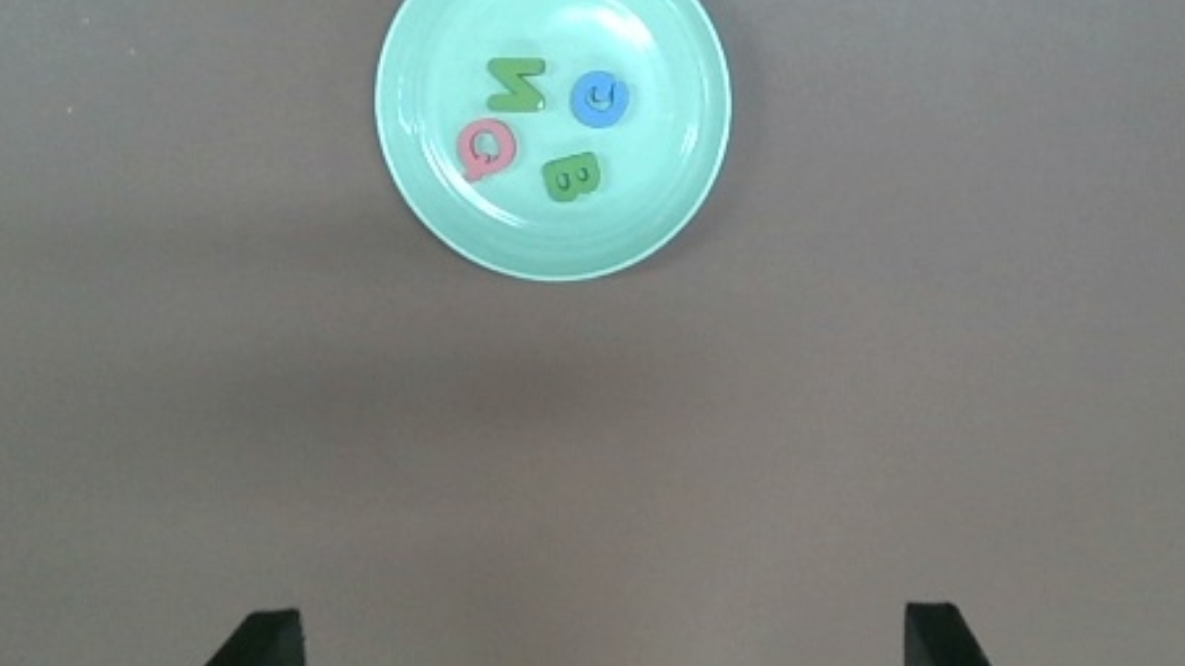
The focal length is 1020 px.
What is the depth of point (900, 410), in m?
0.622
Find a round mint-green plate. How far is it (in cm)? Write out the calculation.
Pixel: (551, 90)
Edges: (376, 102), (730, 102)
Span in the image = 730 − 376 = 354 px
Physical span ≈ 19.8 cm
Distance = focal length × physical span ÷ span in the image = 1020 × 19.8 ÷ 354 = 57.1 cm
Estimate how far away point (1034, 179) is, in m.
0.596
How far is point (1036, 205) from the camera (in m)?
0.599
